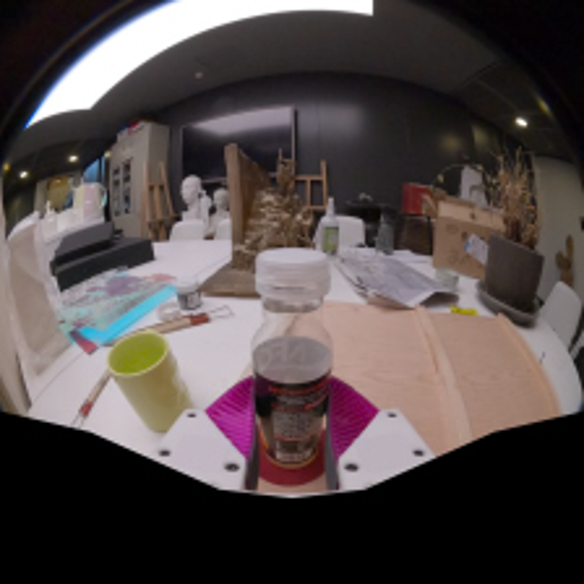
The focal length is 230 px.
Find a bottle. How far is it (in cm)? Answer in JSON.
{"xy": [290, 350], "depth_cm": 10.1}
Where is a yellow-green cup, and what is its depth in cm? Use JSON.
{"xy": [155, 392], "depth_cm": 17.5}
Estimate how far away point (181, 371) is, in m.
0.296
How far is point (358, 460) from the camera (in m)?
0.064
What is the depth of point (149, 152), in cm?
195.7
